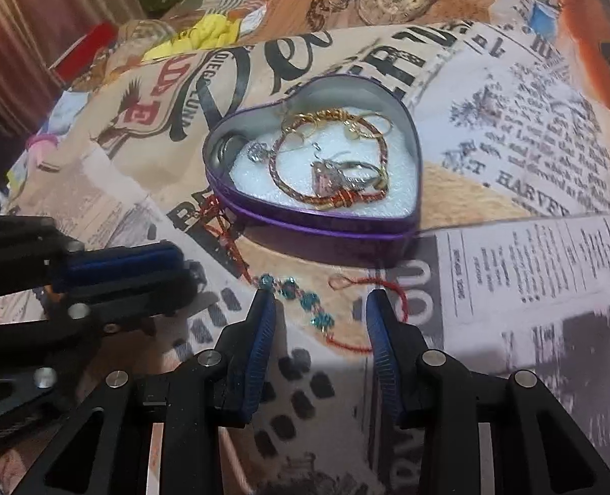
Given the spot at pixel <232, 459> and the spot at pixel <526, 170>, return the one farther from the camera. the spot at pixel <526, 170>
What distance separates the spot at pixel <236, 348> from the camera? A rough figure will do. Don't use digits. three inches
What's the camera's distance to the spot at pixel <311, 433>? A rough figure will do. Don't use digits. four inches
